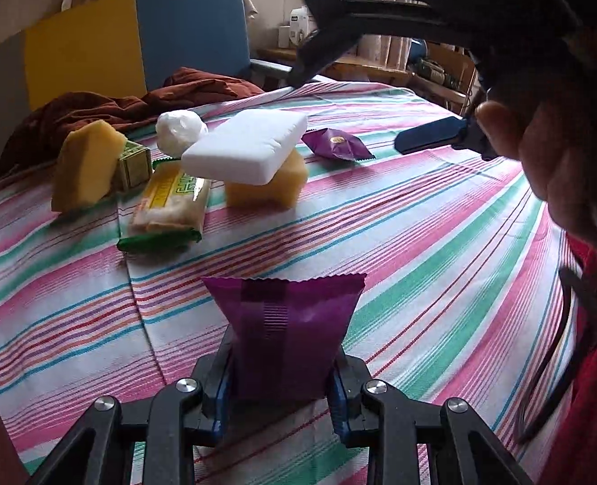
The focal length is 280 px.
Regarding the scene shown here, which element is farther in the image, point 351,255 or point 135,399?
point 351,255

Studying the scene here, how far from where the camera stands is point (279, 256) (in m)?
0.167

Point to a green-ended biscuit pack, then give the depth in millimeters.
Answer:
(168, 207), 160 millimeters

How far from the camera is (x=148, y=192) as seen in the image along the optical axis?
0.172 meters

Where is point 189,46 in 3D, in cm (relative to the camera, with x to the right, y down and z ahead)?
(-33.2, -63.8, 67.3)

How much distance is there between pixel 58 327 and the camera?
0.345 ft

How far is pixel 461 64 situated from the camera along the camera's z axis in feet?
4.678

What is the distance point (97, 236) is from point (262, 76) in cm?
103.1

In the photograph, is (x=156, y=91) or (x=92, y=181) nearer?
(x=92, y=181)

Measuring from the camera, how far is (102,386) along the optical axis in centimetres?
9.1

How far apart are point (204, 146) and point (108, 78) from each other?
78.8cm

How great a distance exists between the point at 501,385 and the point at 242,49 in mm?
1061

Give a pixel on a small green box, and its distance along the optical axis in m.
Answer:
[132,162], 0.195 m

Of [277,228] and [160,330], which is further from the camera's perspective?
[277,228]

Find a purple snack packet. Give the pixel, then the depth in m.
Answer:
[286, 333], 0.079 m

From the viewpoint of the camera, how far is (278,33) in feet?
3.505

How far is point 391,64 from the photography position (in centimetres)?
129.0

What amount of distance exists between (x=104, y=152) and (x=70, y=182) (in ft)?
0.115

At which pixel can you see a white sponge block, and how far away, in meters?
[247, 145], 0.151 meters

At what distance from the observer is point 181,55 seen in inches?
26.56

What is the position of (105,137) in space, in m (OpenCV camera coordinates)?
(-0.144, -0.084, 0.162)

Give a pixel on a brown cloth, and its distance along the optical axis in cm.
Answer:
[110,108], 25.0 cm

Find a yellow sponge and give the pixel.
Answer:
(269,188)
